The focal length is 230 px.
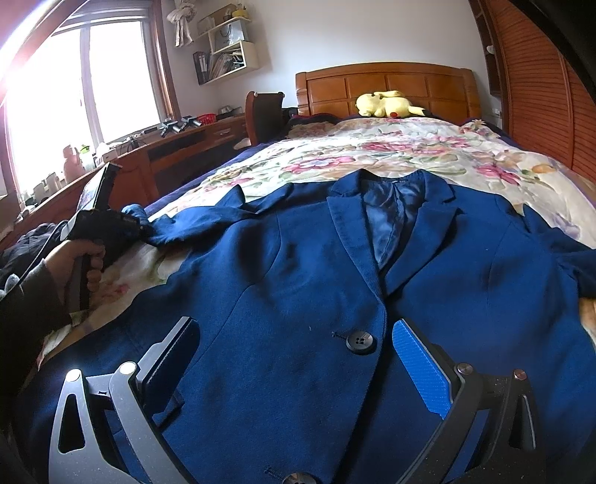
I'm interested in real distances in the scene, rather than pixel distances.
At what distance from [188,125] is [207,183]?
1.083 m

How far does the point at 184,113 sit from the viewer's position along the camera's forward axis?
1488mm

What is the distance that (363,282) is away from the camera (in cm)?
20.0

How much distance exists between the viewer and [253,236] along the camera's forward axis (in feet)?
0.947

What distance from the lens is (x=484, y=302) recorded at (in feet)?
0.474

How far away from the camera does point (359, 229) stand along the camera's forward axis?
28.0cm

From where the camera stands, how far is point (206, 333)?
0.169 meters

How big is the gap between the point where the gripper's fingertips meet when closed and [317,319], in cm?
4.5

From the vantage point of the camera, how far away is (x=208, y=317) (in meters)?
0.184

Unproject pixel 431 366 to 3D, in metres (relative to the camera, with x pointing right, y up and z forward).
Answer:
(0.050, -0.042, 0.069)

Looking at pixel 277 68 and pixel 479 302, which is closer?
pixel 479 302

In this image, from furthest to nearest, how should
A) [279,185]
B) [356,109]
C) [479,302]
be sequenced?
[356,109]
[279,185]
[479,302]

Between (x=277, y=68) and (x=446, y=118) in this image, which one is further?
(x=277, y=68)

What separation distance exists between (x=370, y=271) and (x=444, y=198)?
0.220 meters

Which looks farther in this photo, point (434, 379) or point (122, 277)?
point (122, 277)

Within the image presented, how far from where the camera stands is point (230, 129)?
1498 millimetres

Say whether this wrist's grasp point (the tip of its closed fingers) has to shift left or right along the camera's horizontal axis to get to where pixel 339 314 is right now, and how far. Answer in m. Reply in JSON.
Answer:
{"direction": "right", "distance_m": 0.031}

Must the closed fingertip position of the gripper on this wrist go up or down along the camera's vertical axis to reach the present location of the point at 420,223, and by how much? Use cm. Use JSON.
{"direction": "up", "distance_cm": 7.3}

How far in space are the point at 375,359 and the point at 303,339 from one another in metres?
0.052

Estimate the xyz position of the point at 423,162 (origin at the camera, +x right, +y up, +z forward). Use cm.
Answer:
(33.7, 24.1, 51.9)

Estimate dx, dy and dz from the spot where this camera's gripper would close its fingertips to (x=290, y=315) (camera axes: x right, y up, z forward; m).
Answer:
(-0.007, -0.012, 0.048)

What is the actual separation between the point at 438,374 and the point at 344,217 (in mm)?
268

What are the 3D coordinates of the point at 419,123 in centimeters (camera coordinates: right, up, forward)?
(69.9, 74.3, 104.6)

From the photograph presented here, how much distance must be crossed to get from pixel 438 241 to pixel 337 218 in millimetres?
140

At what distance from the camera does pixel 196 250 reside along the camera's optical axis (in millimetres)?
312

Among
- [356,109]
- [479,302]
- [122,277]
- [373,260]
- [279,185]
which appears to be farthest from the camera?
[356,109]

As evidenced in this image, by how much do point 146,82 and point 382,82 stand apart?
5.806ft
